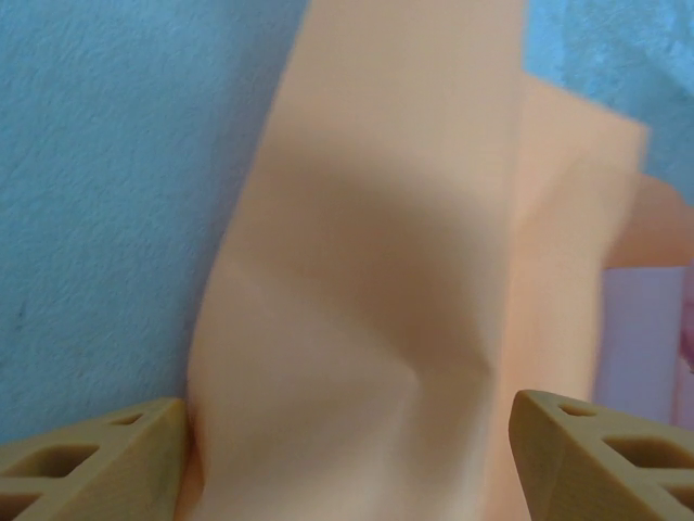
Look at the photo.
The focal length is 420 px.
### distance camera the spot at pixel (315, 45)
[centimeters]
It's 12.6 cm away.

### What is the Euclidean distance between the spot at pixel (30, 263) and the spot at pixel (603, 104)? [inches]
I'd say 9.3 in.

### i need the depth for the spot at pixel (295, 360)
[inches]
Looks like 4.5 in.

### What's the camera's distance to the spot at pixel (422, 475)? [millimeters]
I'd say 117 mm.

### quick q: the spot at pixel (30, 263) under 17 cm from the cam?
yes

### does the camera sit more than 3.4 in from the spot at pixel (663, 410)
yes

